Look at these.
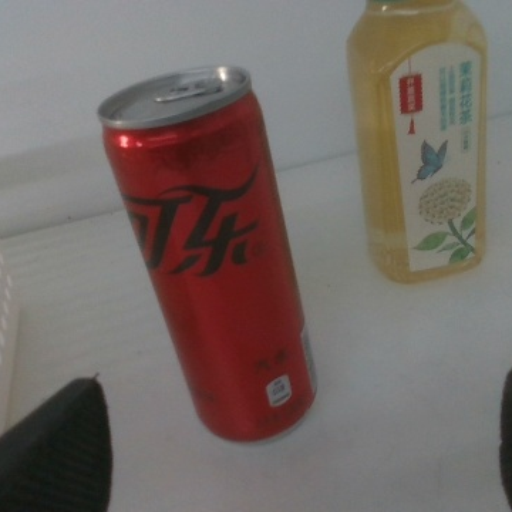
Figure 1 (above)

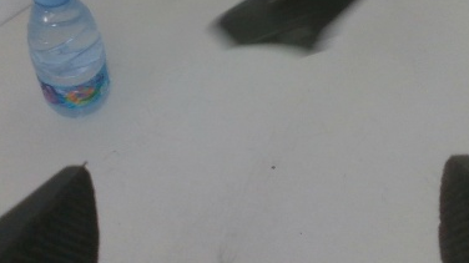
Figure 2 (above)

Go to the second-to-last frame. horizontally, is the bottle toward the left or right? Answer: right
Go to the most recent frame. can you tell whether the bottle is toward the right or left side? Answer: left
